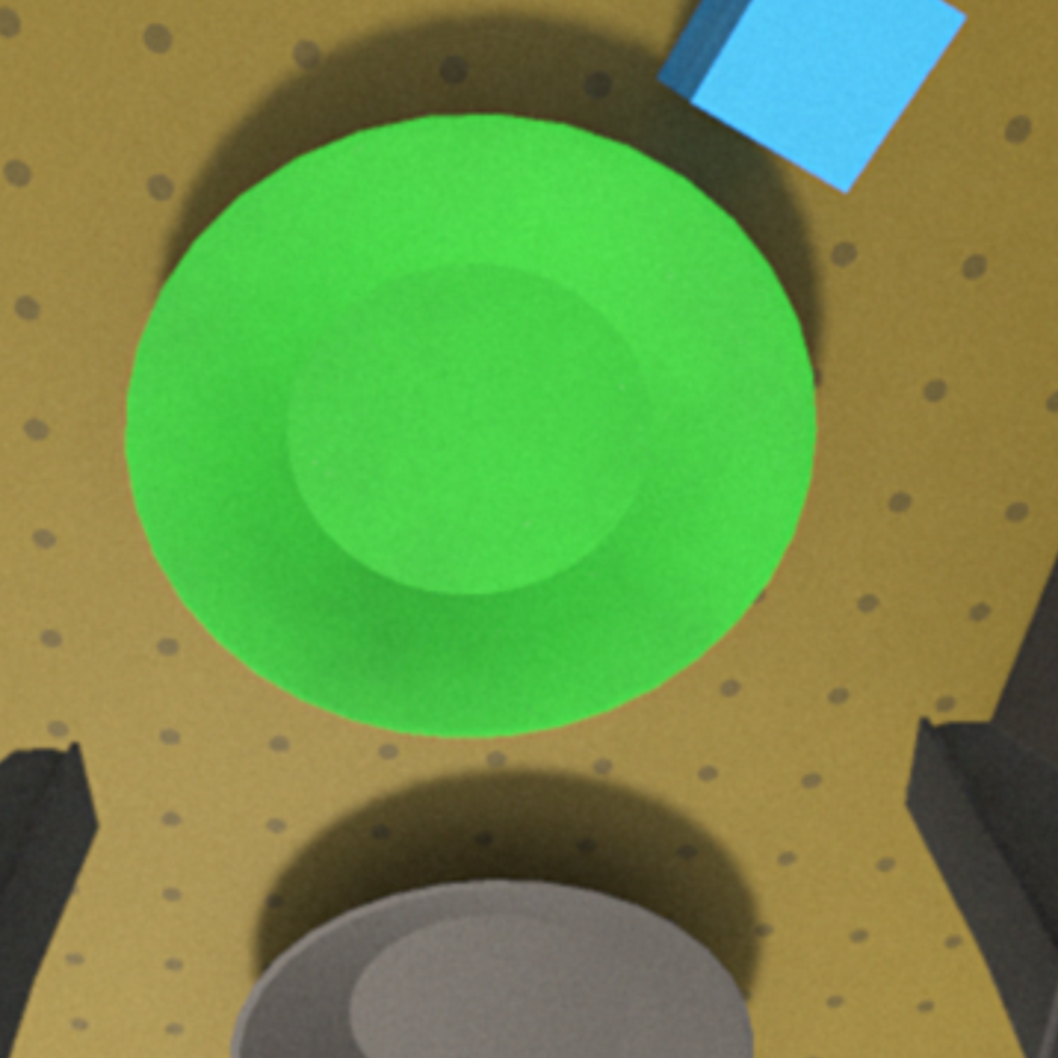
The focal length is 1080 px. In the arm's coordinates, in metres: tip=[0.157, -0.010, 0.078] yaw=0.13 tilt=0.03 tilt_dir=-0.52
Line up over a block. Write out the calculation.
Block: at (808, 45)
Spot straight below the gripper: (465, 313)
Error right in the image: about 0.063 m
Error up in the image: about 0.057 m
Image right, in the arm's axes = (cos(yaw), sin(yaw)) = (cos(0.13), sin(0.13)) = (0.992, 0.130)
Image up, in the arm's axes = (-sin(yaw), cos(yaw)) = (-0.130, 0.992)
Move = error right * image right + error up * image up = 0.063 * (0.992, 0.130) + 0.057 * (-0.130, 0.992) = (0.055, 0.065) m
Target = tip + move = (0.157, -0.010) + (0.055, 0.065) = (0.212, 0.055) m
Length of the move = sqrt(0.055^2 + 0.065^2) = 0.085 m
Lined up before moving (within 0.02 m)? 0.085 >= 0.02, so no
